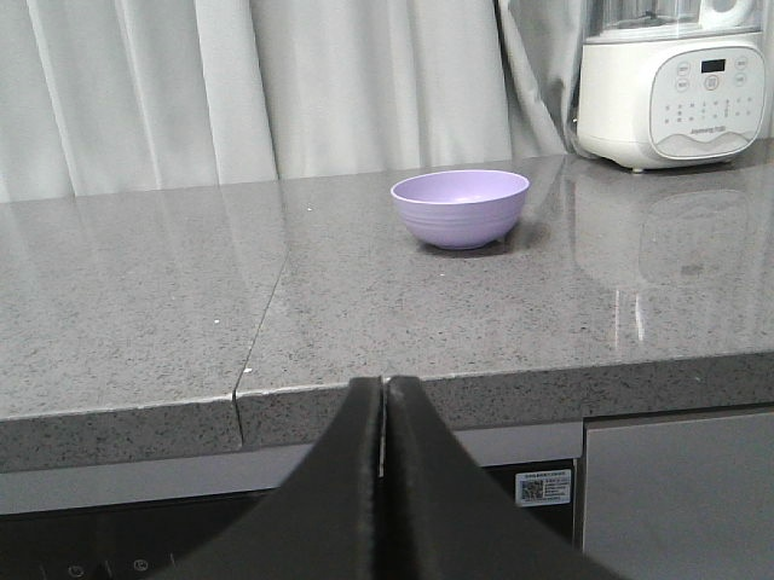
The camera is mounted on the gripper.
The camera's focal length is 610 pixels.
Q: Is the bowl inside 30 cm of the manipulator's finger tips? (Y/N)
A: N
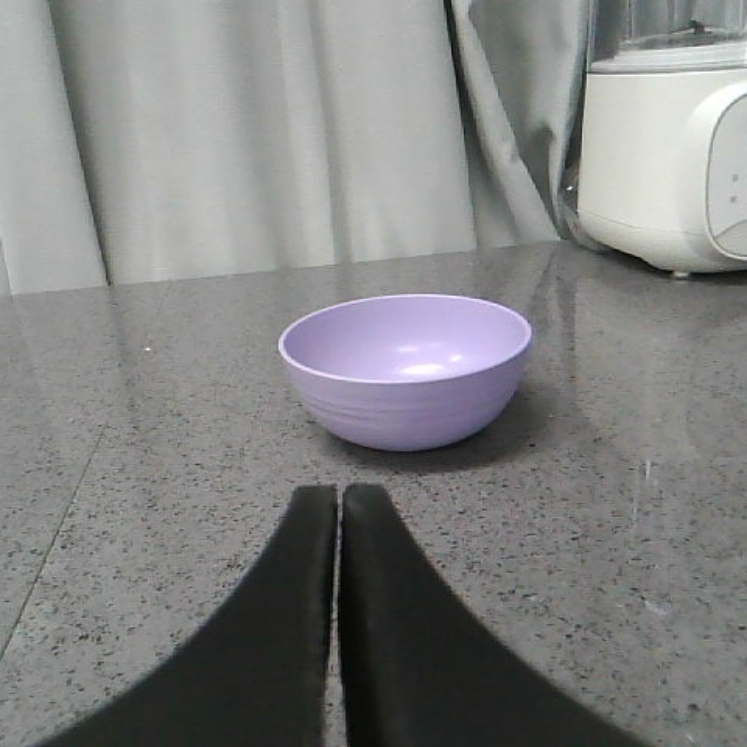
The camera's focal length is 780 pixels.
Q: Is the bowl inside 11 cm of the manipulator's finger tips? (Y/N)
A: N
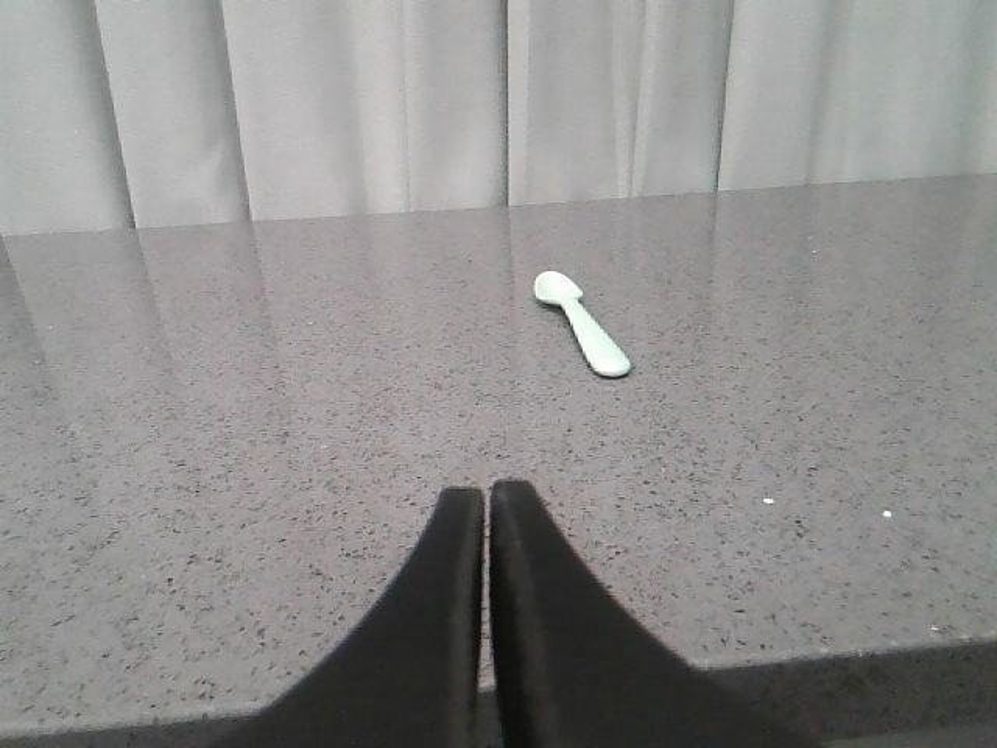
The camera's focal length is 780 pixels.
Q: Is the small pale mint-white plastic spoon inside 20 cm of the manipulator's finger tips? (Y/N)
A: N
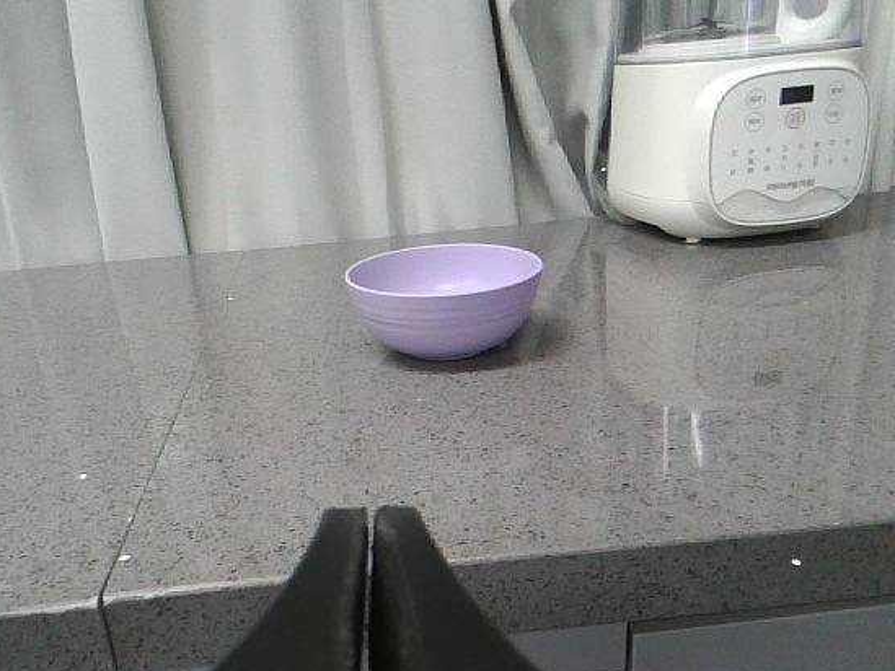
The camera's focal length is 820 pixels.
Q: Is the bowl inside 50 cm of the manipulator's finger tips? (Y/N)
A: Y
